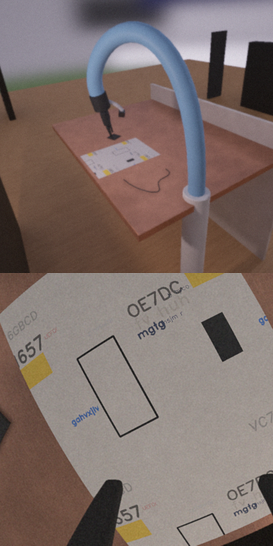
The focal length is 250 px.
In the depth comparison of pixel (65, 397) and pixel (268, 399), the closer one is pixel (268, 399).
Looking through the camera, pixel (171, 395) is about 19.3cm away.
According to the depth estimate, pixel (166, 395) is 19.4cm from the camera.
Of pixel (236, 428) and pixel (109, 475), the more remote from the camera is pixel (109, 475).
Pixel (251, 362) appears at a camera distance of 17.6cm.
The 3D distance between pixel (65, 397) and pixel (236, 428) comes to 14.7cm.
